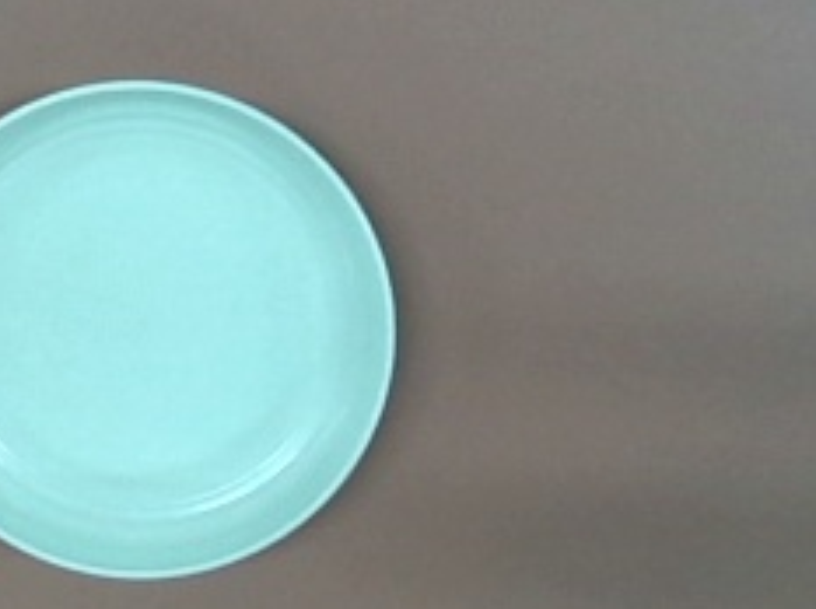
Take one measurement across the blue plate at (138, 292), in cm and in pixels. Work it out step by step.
True size ≈ 19.8 cm
Opposite edges: (138, 82), (138, 575)
Size in the image = 575 − 82 = 493 px
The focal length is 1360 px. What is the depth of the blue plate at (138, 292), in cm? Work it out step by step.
Distance from the camera = focal length × true size ÷ size in the image = 1360 × 19.8 ÷ 493 = 54.6 cm
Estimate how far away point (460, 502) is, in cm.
56.2
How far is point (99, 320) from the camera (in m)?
0.544
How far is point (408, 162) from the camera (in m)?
0.535
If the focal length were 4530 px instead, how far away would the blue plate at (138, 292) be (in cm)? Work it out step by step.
Distance from the camera = focal length × true size ÷ size in the image = 4530 × 19.8 ÷ 493 = 181.9 cm
